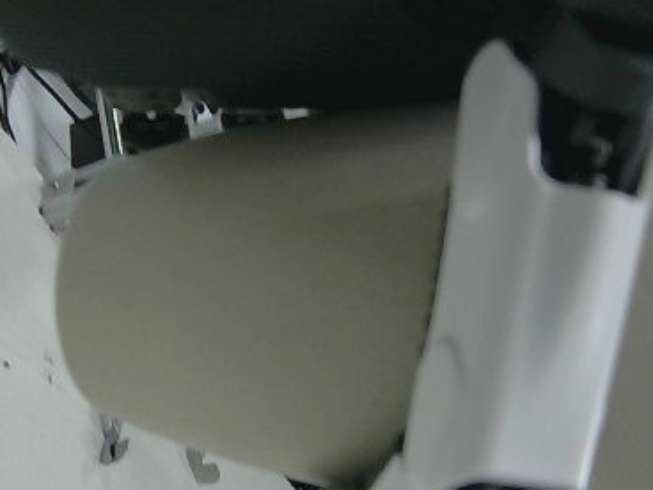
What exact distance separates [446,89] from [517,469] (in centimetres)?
4.6

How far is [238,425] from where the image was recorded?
0.388ft

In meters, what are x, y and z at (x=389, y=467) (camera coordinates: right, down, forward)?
(0.008, 0.028, 0.101)

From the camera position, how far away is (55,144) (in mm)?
627

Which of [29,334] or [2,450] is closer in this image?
[2,450]

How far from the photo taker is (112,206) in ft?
0.427

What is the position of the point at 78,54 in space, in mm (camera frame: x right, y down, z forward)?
(-28, -22, 94)

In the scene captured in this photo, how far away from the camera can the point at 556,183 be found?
78 millimetres

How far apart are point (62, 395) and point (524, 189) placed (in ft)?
1.629

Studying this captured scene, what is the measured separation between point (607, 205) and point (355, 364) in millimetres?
43

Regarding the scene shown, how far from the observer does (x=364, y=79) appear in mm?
100

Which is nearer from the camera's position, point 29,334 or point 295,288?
point 295,288

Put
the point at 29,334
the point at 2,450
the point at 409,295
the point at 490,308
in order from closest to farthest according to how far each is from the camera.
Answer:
the point at 490,308 < the point at 409,295 < the point at 2,450 < the point at 29,334

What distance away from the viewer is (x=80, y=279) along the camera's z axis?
130 mm

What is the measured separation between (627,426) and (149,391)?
0.222ft

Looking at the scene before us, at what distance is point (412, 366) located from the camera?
10.8 centimetres

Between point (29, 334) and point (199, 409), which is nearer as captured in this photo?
point (199, 409)

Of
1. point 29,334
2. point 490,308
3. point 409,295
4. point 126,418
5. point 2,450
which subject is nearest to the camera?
point 490,308

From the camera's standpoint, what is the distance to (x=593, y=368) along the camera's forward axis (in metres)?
0.082

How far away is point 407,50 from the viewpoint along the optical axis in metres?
0.094

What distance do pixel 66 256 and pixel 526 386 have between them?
8.1cm

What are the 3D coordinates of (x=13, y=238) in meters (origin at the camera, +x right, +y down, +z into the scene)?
(-0.208, -0.005, 0.532)

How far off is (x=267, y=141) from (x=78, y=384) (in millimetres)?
51
